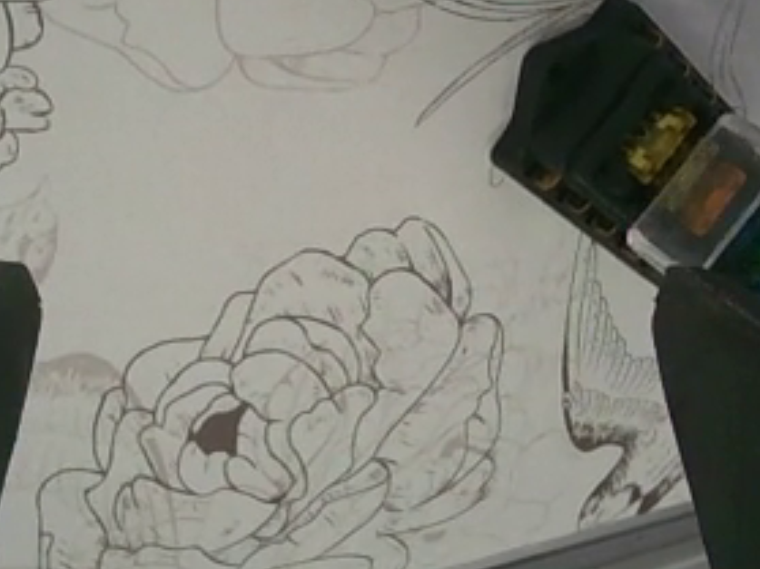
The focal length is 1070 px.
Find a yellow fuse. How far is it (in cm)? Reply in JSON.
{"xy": [646, 151], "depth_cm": 25.4}
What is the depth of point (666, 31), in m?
0.282
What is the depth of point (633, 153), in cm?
25.4
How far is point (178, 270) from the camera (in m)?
0.237
